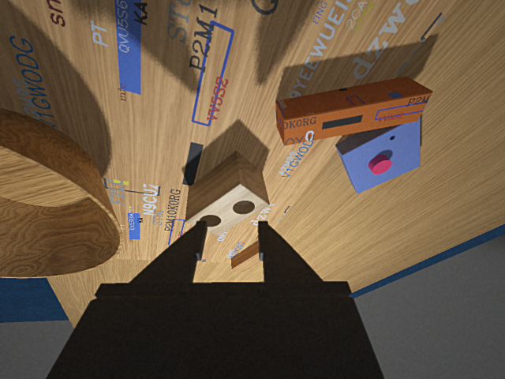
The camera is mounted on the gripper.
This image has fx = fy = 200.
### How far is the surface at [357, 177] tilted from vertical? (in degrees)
90

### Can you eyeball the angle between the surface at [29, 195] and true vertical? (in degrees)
90

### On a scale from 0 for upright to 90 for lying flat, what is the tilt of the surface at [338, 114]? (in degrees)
89

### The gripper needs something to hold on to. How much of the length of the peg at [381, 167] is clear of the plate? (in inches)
0.3

